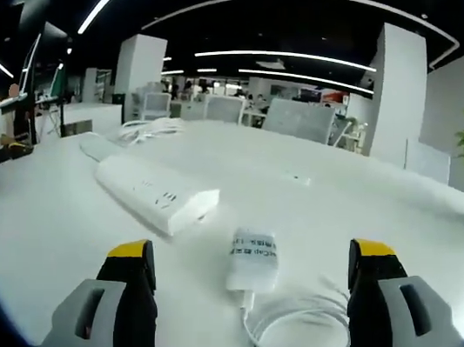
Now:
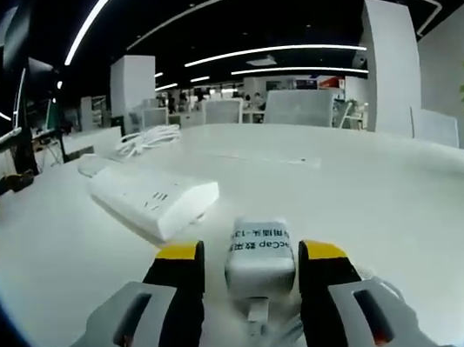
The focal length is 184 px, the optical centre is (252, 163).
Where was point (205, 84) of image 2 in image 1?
[210, 76]
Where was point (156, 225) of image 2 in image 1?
[165, 223]
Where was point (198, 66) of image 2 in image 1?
[208, 57]
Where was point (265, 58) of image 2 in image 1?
[274, 62]
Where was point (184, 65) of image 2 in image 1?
[194, 54]
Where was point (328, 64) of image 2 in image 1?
[336, 79]
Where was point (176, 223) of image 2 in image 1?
[181, 222]
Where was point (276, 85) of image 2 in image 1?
[280, 90]
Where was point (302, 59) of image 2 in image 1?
[311, 69]
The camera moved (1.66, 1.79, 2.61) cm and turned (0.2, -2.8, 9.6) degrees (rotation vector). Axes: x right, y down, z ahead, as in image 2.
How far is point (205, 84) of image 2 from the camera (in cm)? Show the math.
Match in image 1: (210, 76)
Lens distortion: too large to triangulate
Depth ≈ 487.2 cm
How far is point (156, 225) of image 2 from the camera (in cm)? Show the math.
Match in image 1: (165, 223)
Lens distortion: too large to triangulate
Depth ≈ 13.1 cm
